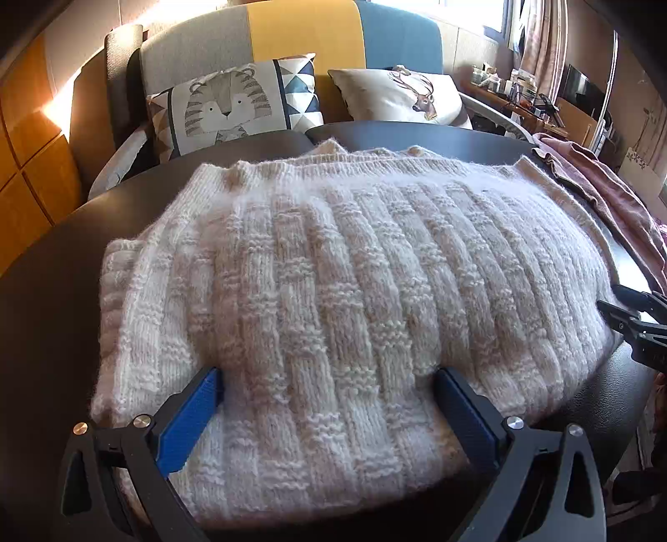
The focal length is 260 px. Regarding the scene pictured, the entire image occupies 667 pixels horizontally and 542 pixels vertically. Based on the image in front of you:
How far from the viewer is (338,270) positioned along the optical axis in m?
0.112

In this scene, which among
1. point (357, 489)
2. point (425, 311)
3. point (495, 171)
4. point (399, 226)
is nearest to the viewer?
point (357, 489)

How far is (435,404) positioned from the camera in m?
0.092

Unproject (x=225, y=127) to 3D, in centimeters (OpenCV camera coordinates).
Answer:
(-28.4, -44.6, 56.0)

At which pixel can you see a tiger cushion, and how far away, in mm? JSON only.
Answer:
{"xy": [229, 109], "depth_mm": 536}

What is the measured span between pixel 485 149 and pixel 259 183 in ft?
1.275

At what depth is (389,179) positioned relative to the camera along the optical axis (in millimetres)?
167

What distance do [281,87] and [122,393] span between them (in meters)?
0.769

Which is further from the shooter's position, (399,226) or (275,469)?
(399,226)

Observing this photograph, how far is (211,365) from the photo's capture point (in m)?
0.102

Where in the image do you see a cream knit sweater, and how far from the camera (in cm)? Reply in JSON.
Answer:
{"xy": [354, 271], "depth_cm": 11.2}

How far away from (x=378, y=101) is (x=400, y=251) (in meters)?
0.741

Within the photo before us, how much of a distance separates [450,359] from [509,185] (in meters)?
0.214

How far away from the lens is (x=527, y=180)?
0.219m

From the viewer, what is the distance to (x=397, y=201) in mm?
143

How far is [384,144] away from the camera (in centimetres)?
29.6

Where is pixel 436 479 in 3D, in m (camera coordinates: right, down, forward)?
(0.044, 0.077, 0.075)

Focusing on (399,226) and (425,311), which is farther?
(399,226)

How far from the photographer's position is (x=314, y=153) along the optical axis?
21.1 cm
